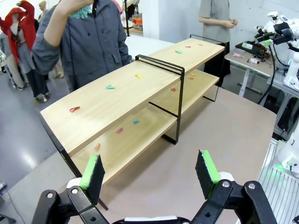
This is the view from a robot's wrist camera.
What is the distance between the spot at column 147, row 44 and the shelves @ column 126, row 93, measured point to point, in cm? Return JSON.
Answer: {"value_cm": 149.0}
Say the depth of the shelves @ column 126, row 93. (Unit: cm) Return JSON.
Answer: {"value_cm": 44.9}
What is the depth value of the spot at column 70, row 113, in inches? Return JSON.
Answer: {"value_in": 15.5}
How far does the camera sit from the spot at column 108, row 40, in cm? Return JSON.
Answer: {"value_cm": 74.7}
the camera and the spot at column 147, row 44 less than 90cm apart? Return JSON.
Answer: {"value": false}
